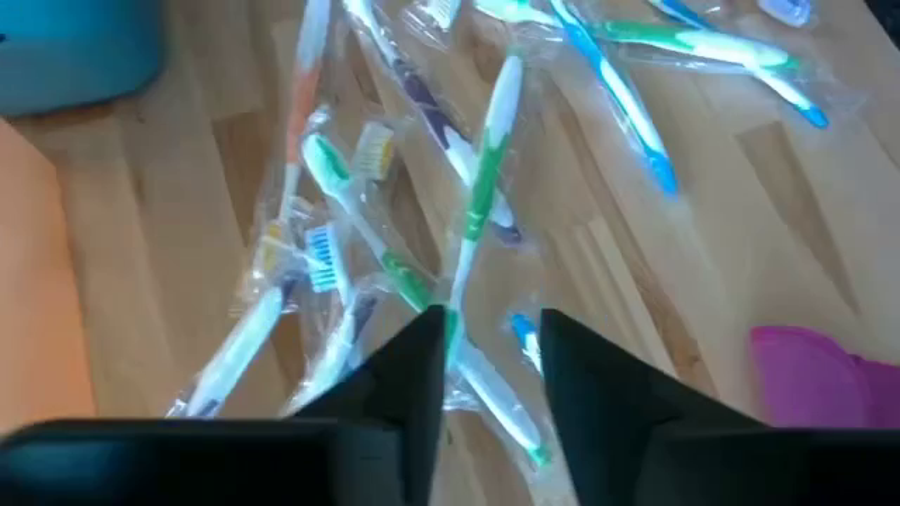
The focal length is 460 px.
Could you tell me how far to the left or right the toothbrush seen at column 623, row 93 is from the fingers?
3.2 inches right to line up with the toothbrush seen at column 623, row 93.
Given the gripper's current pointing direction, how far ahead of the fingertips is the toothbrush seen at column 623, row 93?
6.5 inches along the approach axis.
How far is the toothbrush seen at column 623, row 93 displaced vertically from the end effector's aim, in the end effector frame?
That's 2.2 inches up, gripper frame.
